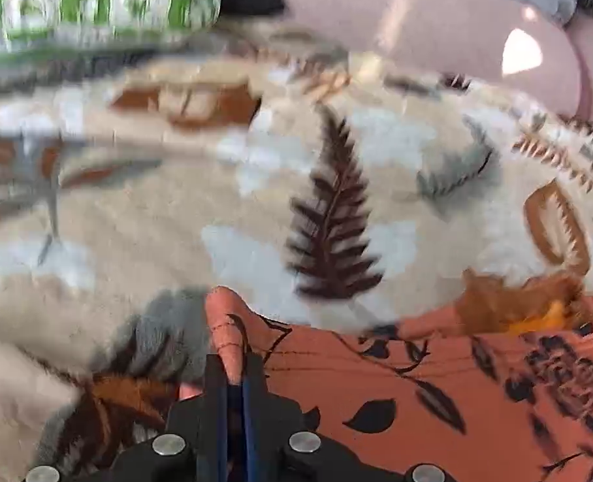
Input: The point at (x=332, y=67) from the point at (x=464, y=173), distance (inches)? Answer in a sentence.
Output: distance from the point at (x=332, y=67) to the point at (x=464, y=173) is roughly 7.8 inches
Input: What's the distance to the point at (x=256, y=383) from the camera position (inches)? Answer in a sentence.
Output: The point at (x=256, y=383) has a depth from the camera of 4.0 inches.
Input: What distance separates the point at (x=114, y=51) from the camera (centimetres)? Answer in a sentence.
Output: From the lens, the point at (x=114, y=51) is about 31.6 centimetres away.
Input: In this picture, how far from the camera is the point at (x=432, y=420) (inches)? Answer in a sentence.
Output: The camera sees the point at (x=432, y=420) at a depth of 6.0 inches.
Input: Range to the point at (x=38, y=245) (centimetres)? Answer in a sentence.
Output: Measured from the camera, the point at (x=38, y=245) is 18.8 centimetres away.
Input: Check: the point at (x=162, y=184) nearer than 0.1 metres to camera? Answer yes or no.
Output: no
